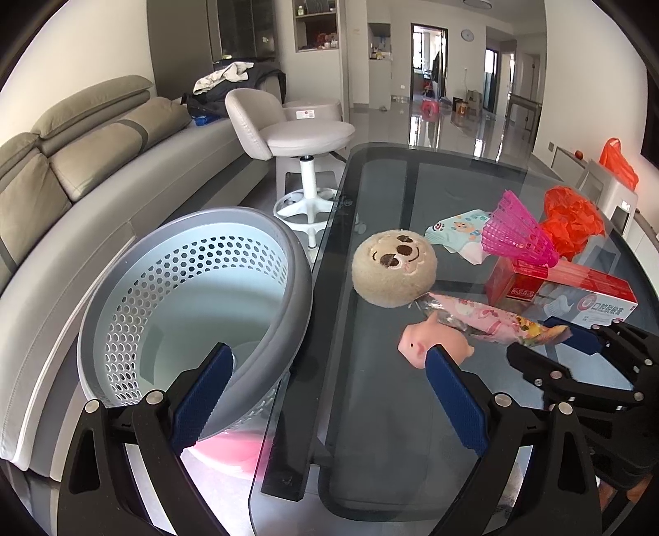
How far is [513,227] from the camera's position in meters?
0.137

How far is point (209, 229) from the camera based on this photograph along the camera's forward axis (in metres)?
0.288

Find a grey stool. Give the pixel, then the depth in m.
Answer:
(305,144), 0.619 m

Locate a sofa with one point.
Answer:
(74, 165)

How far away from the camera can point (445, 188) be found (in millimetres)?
379

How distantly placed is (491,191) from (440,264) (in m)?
0.275

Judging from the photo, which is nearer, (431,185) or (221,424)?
(221,424)

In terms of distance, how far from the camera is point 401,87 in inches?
153.42

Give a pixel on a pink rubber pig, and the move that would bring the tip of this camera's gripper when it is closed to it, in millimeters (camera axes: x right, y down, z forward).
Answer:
[445,336], offset (76, 4, 20)

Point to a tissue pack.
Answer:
[457, 231]

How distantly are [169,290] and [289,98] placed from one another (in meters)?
2.244

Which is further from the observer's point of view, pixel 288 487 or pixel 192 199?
pixel 192 199

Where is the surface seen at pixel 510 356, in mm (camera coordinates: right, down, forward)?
(121, 53, 131)

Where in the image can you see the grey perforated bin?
(198, 305)

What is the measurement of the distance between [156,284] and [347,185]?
31.0 cm

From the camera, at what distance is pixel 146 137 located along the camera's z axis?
75.8 cm

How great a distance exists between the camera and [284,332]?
0.515 feet

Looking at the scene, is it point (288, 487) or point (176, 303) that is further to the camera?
point (176, 303)

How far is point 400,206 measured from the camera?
325 millimetres

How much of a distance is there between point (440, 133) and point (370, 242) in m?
3.189

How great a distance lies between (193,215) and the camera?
276 millimetres

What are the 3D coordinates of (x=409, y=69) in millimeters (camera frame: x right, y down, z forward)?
(1582, -4111, 3571)
